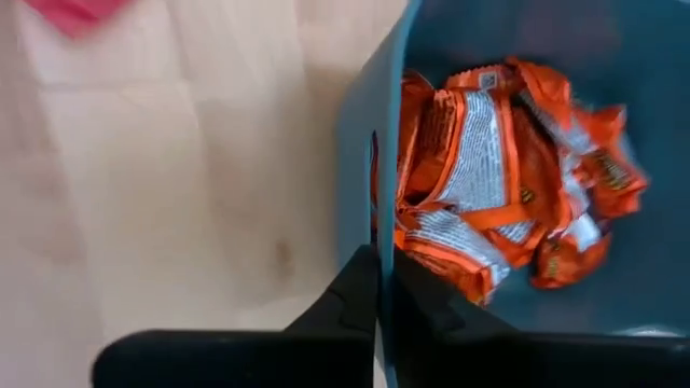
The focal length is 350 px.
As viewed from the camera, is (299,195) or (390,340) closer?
(390,340)

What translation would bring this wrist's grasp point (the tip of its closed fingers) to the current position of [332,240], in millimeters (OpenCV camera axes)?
(-17, 3, 57)

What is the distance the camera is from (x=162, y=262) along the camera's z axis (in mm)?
136

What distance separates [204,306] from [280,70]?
103 millimetres

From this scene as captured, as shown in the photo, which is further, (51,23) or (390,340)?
(51,23)

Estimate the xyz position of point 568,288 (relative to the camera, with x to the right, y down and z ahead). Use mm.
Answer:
(114, 47, 179)

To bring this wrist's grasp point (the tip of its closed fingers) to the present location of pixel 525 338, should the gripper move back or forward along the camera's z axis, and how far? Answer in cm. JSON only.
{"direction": "back", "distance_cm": 7.3}

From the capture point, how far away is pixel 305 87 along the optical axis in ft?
0.50

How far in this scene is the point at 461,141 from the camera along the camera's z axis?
138mm

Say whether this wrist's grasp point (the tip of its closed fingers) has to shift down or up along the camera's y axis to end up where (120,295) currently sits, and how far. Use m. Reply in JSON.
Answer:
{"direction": "down", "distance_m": 0.019}

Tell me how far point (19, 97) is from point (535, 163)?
0.20 meters

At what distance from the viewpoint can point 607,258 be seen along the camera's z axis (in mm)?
179

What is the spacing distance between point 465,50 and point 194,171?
0.400 ft

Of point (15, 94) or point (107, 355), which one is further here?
point (15, 94)

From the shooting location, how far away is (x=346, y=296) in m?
0.07

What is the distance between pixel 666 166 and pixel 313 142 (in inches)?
6.69

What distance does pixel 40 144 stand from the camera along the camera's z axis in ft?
0.38

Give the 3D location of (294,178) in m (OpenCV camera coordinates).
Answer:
(-0.023, -0.008, 0.155)

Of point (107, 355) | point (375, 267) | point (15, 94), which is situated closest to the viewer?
point (107, 355)

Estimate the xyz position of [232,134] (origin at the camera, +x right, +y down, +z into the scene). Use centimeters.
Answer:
(-4.6, -2.5, 14.2)

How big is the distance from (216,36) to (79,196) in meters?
0.08

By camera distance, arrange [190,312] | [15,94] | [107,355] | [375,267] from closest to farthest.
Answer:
[107,355]
[375,267]
[15,94]
[190,312]

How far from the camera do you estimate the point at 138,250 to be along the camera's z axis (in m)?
0.13

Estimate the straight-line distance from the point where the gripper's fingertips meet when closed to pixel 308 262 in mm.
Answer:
62

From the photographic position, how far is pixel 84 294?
127mm

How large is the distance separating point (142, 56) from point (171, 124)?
2.5 centimetres

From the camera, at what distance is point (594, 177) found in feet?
0.55
